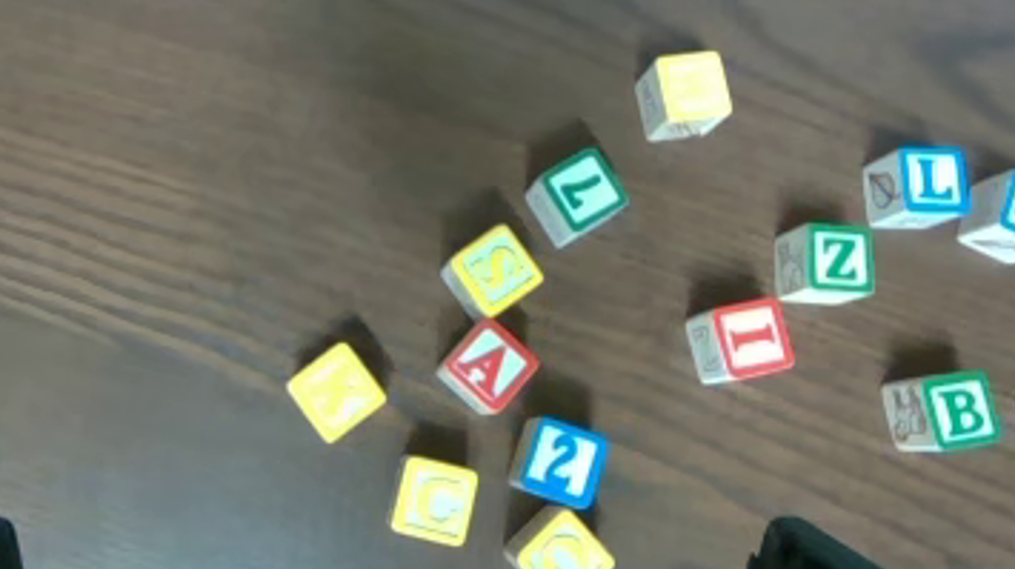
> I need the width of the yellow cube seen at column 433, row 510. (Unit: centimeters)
approx. 3.0 centimeters
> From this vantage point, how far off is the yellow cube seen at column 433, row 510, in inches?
approx. 14.6 inches
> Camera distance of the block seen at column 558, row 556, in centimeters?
approx. 36.9 centimeters
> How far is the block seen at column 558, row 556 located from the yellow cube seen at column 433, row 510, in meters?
approx. 0.053 meters
